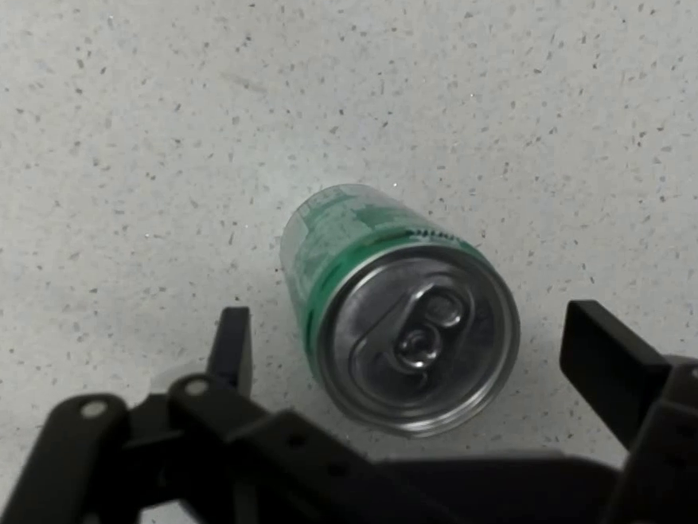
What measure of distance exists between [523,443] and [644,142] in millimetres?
152

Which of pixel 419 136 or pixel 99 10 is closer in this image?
pixel 99 10

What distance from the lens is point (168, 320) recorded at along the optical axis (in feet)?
0.803

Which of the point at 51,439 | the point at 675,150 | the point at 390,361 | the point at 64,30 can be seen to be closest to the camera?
the point at 51,439

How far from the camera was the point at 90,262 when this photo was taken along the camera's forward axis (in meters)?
0.231

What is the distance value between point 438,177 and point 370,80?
5.0 cm

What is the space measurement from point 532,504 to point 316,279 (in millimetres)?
84

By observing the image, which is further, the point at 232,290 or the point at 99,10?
the point at 232,290

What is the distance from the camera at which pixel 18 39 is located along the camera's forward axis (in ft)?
0.668

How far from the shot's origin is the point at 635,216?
272 millimetres

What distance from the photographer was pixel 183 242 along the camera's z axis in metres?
0.236

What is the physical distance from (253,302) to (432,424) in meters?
0.114

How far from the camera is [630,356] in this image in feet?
0.442

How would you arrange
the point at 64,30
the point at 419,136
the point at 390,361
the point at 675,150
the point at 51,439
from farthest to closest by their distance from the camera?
the point at 675,150 → the point at 419,136 → the point at 64,30 → the point at 390,361 → the point at 51,439

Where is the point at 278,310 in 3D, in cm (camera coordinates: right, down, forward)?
(-3.1, 2.1, 25.3)

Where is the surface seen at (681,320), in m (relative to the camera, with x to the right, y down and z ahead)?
(0.158, 0.028, 0.293)

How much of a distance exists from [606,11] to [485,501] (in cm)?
22.2

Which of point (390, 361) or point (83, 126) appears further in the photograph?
point (83, 126)

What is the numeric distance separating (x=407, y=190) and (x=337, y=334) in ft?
0.376

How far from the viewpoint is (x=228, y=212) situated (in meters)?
0.236

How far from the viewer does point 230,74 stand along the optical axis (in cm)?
22.2

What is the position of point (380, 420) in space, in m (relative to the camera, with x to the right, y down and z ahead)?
(0.008, 0.042, 0.155)

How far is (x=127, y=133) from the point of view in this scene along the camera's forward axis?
220mm
